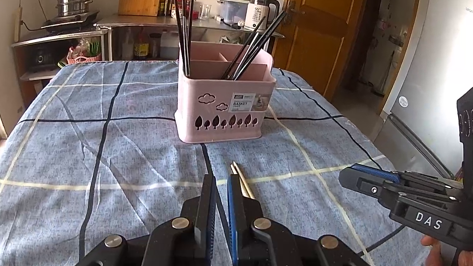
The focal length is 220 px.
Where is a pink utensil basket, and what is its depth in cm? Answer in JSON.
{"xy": [215, 110], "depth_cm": 33.3}
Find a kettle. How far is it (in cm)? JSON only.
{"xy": [258, 8], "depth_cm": 121.6}
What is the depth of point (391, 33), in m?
2.69
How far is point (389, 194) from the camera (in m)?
0.12
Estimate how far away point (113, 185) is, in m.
0.25
